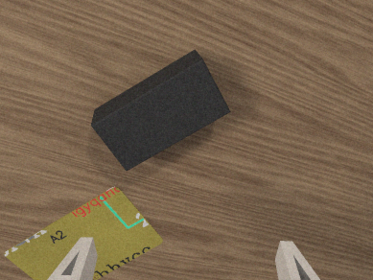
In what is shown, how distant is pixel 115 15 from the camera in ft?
0.568

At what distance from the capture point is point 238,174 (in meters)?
0.222

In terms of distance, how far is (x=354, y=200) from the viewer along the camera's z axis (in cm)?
24.4

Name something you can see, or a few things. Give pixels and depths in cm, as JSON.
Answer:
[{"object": "card", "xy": [96, 219], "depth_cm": 22.0}, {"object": "box", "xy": [159, 110], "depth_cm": 17.1}]

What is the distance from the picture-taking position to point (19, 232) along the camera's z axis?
0.216 m

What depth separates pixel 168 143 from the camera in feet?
0.588

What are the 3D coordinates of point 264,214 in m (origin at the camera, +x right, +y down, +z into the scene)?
(0.052, 0.050, 0.238)

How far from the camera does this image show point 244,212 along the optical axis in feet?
0.770

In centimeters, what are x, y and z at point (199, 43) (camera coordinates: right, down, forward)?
(0.7, -4.9, 18.5)

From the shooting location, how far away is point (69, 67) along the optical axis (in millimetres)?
180

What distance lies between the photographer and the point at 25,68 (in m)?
0.177
